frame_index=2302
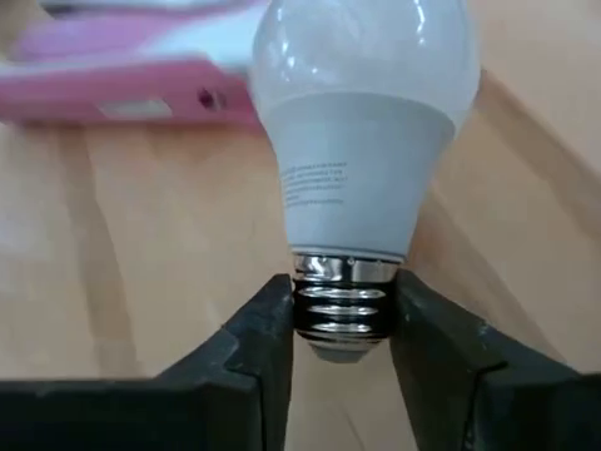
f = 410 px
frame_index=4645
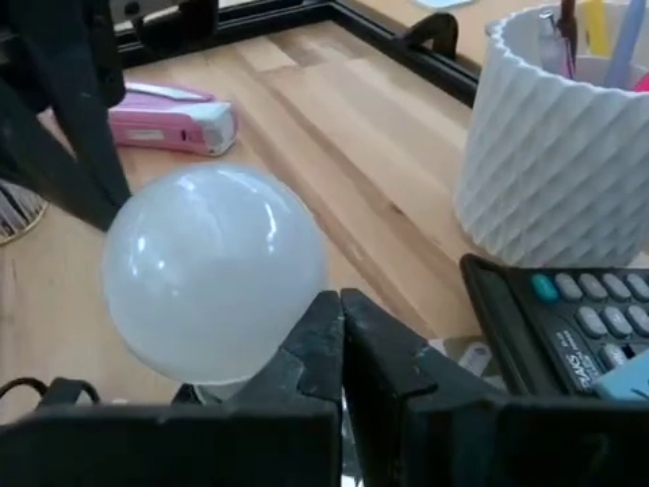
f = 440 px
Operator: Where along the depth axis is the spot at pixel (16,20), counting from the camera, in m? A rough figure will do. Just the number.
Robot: 0.12
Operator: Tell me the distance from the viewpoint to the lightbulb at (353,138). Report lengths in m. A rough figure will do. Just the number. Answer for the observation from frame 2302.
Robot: 0.09
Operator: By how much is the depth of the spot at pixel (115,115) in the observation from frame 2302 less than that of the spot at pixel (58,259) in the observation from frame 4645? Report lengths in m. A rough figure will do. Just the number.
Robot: 0.11
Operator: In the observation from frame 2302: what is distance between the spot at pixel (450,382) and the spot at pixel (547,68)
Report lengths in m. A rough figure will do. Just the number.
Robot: 0.12
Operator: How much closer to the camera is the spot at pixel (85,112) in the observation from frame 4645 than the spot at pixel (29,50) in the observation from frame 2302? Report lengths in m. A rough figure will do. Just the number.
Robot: 0.06
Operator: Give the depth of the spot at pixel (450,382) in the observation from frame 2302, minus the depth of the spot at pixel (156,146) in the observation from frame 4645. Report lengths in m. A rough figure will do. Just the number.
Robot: -0.31
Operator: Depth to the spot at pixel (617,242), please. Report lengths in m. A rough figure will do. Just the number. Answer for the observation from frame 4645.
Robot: 0.24
